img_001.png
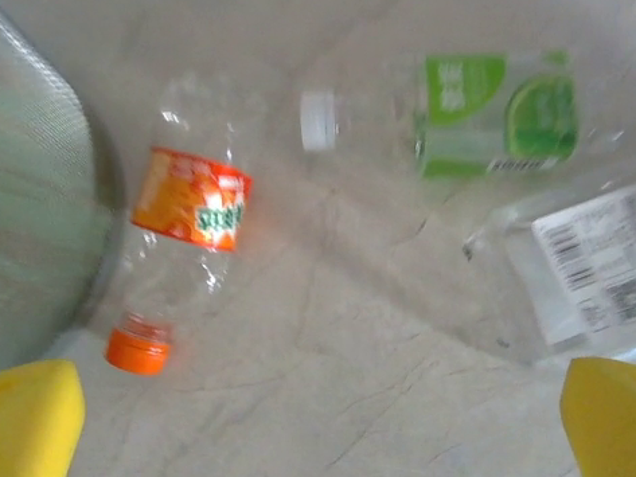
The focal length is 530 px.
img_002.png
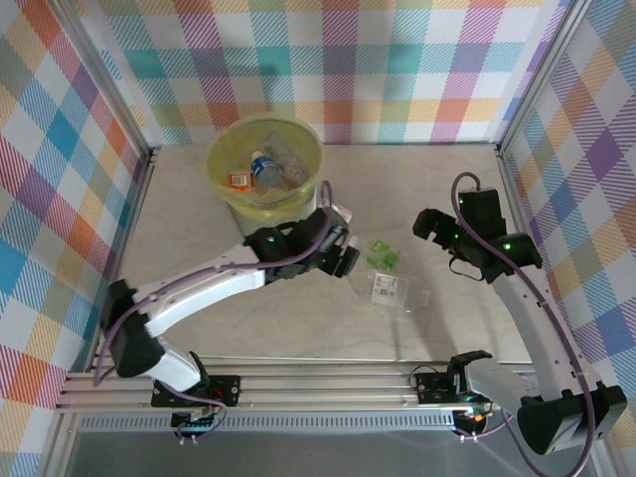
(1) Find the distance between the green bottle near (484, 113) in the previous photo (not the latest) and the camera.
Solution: The depth is 25.8 centimeters.
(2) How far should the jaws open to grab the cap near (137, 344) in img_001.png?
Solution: Probably around 1.6 centimeters.
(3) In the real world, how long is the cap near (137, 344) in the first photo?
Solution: Roughly 2.9 centimeters at its longest.
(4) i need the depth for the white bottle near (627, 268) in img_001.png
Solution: Depth: 23.9 centimeters.
